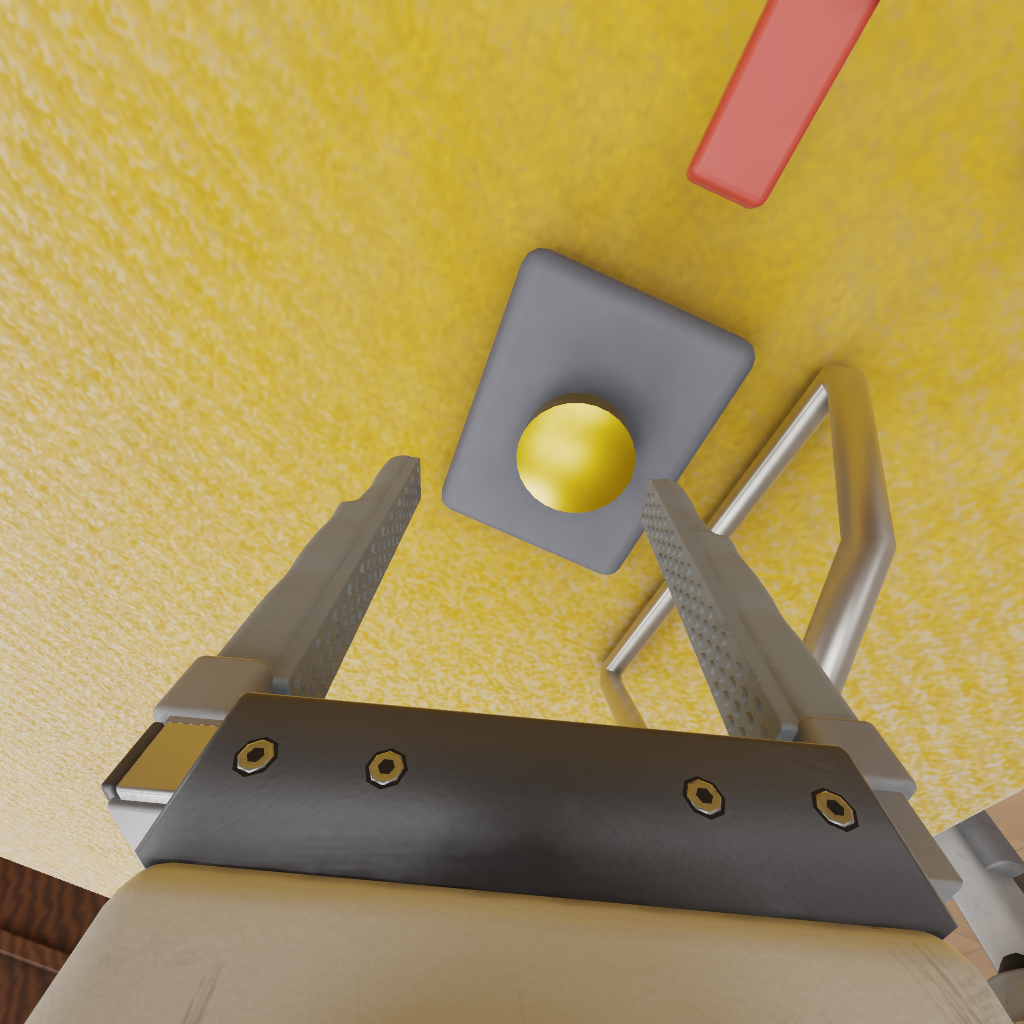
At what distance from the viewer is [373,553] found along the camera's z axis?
11.7 cm

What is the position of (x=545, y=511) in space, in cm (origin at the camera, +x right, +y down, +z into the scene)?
(1.9, 0.0, 26.6)

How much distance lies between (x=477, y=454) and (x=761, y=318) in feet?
0.51

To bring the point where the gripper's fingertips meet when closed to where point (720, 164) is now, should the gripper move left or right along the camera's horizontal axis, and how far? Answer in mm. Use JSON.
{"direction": "right", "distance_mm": 55}

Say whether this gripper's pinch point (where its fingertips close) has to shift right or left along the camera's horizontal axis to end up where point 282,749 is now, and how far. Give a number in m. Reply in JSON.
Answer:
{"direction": "left", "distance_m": 0.035}

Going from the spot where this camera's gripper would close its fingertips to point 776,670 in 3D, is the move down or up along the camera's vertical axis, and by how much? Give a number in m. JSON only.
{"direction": "down", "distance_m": 0.038}

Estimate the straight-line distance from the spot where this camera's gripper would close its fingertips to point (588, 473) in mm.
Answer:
59

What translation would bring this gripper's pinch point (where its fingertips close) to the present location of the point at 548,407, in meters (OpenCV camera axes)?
(0.009, -0.040, 0.045)

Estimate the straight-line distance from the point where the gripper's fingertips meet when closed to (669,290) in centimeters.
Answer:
13.3

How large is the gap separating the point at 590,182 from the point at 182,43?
0.20m

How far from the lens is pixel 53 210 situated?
0.837 ft

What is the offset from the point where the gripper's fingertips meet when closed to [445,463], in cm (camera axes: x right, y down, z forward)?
(-4.9, -2.2, 12.1)

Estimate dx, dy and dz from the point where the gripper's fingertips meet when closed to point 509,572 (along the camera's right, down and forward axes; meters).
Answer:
(-0.009, 0.050, 0.154)

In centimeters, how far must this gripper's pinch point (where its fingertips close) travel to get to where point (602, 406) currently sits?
6.6

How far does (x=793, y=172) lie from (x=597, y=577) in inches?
9.00

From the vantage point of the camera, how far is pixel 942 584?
0.27 meters

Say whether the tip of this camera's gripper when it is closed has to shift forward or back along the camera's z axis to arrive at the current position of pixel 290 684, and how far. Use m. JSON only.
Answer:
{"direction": "back", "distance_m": 0.091}

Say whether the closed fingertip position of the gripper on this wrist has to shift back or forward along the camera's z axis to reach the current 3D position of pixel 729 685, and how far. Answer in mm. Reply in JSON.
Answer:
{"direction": "back", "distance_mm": 75}

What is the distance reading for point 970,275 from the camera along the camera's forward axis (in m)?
0.20

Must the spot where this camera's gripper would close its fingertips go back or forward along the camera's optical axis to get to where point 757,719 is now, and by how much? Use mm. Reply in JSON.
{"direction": "back", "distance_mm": 85}
